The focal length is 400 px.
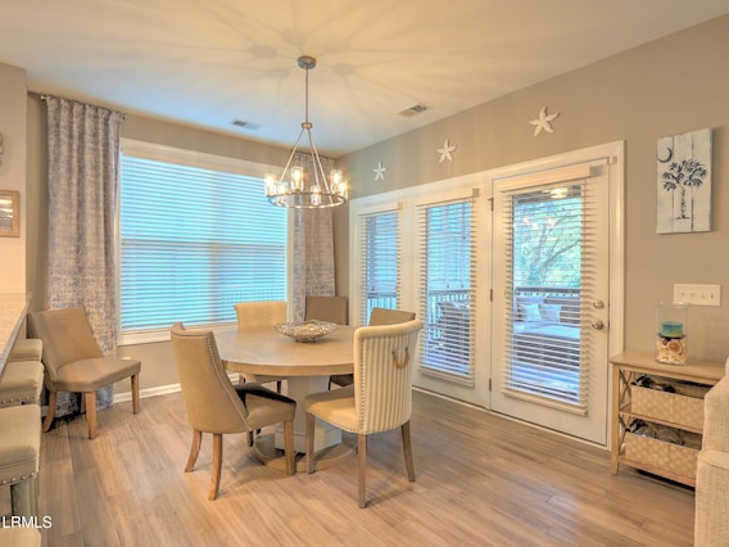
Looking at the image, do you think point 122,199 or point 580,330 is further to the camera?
point 122,199

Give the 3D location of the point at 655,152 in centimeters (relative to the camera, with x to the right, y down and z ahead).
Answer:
(187, -78, 261)

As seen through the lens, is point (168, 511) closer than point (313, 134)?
Yes

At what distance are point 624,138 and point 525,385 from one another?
1.97 meters

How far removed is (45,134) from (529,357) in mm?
4474

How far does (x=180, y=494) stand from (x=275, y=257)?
297 cm

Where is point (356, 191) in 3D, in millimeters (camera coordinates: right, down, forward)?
(-107, -1006, 4964)

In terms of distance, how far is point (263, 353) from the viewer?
8.00 feet

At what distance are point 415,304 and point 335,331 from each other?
1229 mm

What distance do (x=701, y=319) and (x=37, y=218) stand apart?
494 cm

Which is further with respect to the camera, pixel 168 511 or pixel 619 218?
pixel 619 218

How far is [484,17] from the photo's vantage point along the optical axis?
7.75 feet

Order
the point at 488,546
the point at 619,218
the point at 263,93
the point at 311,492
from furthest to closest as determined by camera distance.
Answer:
1. the point at 263,93
2. the point at 619,218
3. the point at 311,492
4. the point at 488,546

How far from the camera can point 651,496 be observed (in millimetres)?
2262

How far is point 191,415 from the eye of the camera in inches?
89.9

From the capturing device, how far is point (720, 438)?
60.5 inches

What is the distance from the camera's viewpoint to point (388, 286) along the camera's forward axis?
4.56 metres

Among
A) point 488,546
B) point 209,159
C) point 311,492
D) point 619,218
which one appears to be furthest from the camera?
point 209,159

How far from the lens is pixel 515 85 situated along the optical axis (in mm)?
3243

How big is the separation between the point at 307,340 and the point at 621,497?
2.07 m

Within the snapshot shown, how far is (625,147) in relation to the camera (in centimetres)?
274

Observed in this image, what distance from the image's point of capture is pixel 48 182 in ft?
11.1

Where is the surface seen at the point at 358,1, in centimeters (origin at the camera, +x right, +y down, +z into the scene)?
(-3, -150, 223)
